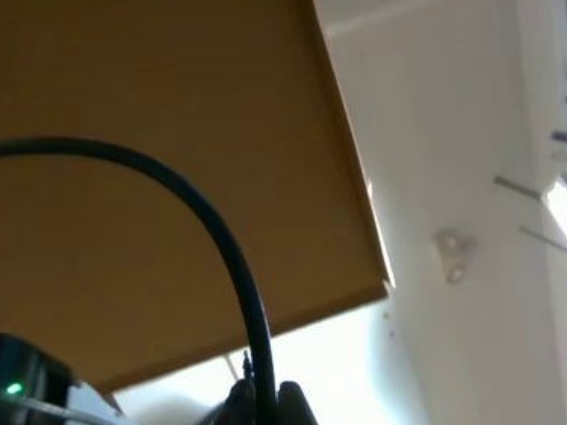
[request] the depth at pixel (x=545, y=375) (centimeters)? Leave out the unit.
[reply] 311.6
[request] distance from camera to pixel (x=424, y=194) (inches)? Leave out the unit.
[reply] 106.7
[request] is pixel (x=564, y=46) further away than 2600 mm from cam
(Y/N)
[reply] N.
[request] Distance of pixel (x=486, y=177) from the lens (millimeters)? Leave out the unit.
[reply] 2724
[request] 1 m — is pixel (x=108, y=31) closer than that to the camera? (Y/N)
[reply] Y.
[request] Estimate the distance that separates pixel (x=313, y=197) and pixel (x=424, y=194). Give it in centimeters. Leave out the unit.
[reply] 197.1
